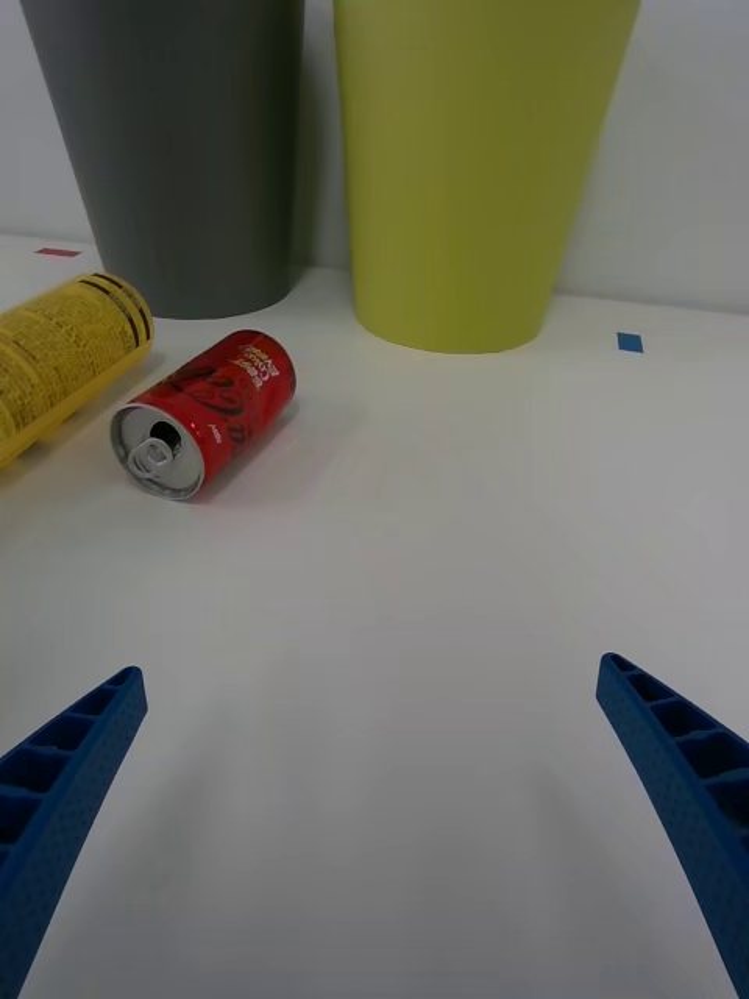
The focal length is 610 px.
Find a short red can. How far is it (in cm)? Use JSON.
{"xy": [208, 409], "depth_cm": 29.3}
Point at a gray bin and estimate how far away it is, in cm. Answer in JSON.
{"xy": [173, 142], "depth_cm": 40.7}
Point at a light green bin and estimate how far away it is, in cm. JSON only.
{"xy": [476, 158], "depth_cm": 37.0}
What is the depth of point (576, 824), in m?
0.187
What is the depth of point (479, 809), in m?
0.190
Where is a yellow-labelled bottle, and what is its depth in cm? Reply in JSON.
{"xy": [60, 362], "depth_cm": 32.6}
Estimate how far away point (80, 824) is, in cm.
11.6
